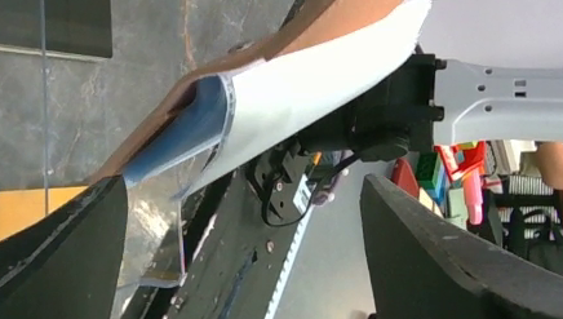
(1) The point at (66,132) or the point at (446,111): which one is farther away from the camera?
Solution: the point at (446,111)
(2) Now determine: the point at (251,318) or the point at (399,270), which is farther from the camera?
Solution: the point at (251,318)
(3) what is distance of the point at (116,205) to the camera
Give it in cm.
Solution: 13.3 centimetres
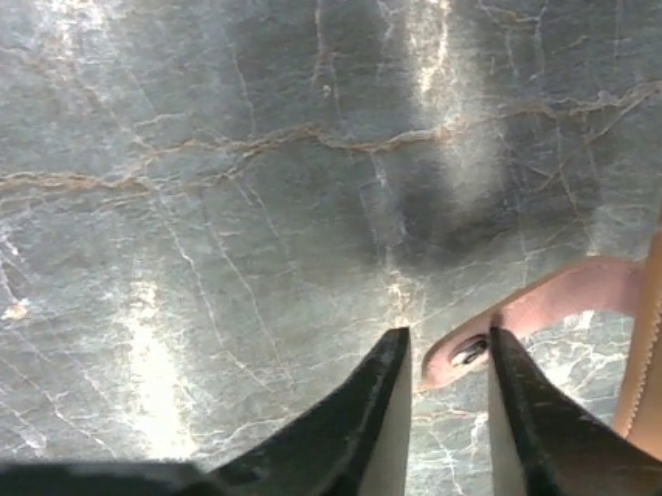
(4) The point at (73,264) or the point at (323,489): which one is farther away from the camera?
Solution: the point at (73,264)
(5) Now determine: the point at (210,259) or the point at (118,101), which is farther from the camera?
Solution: the point at (210,259)
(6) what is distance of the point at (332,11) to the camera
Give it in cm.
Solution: 11.8 centimetres
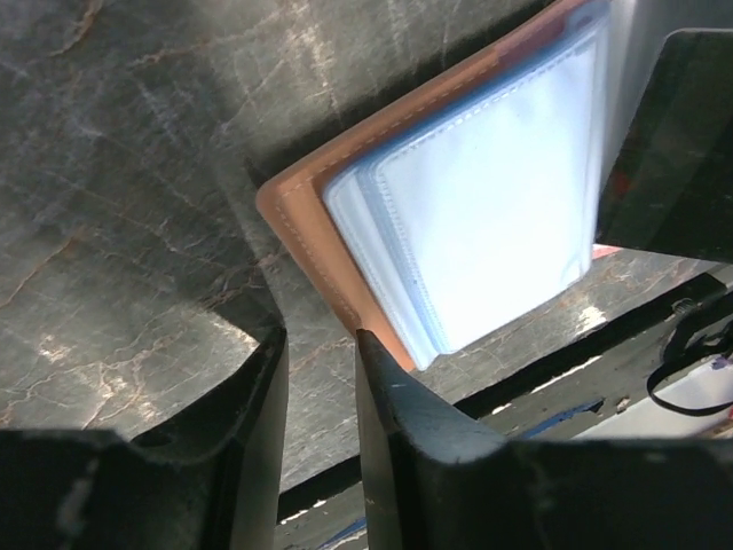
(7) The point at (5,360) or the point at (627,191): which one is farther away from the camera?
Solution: the point at (627,191)
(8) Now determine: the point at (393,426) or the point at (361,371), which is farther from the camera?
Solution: the point at (361,371)
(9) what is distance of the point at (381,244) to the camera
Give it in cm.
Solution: 12.5 centimetres
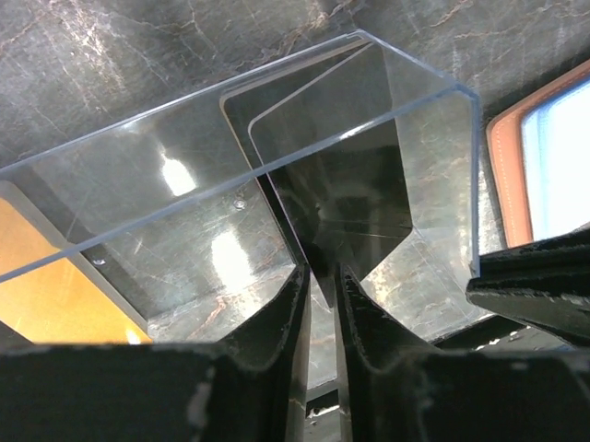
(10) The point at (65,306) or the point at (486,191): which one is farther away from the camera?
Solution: the point at (486,191)
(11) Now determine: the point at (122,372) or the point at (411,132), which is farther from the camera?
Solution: the point at (411,132)
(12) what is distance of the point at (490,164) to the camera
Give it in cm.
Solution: 18.4 centimetres
